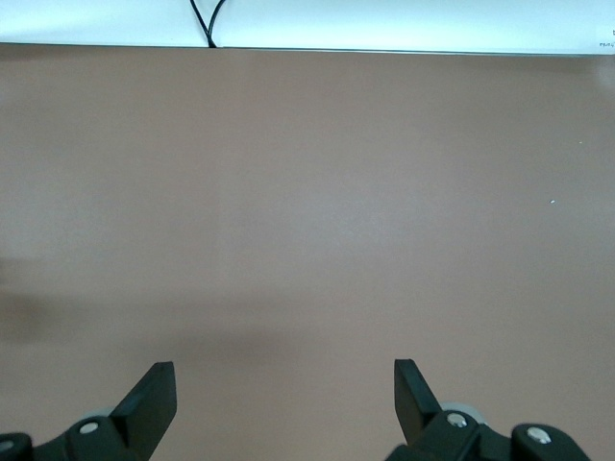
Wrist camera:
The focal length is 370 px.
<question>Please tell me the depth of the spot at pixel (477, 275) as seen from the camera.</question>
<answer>0.640 meters</answer>
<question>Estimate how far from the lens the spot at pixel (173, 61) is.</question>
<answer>0.646 meters</answer>
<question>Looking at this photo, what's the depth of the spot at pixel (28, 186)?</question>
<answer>0.627 meters</answer>
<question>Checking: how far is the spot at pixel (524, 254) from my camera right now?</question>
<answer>0.643 meters</answer>
